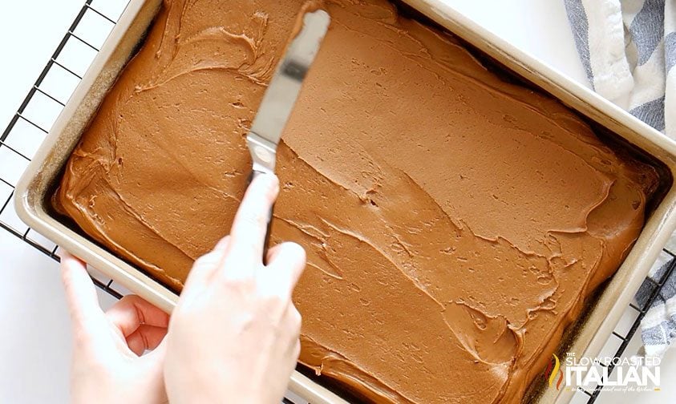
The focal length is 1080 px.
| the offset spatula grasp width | 18 mm |
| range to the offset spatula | 631 mm |
